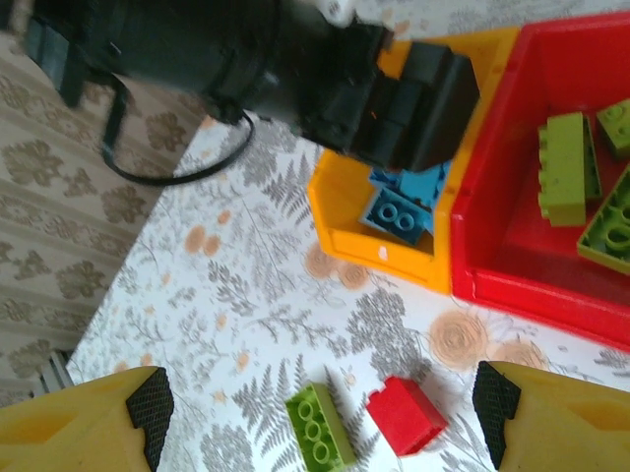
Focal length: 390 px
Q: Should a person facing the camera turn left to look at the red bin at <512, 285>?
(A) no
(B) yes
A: (B) yes
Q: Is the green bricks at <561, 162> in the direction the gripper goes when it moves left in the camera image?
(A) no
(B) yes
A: (A) no
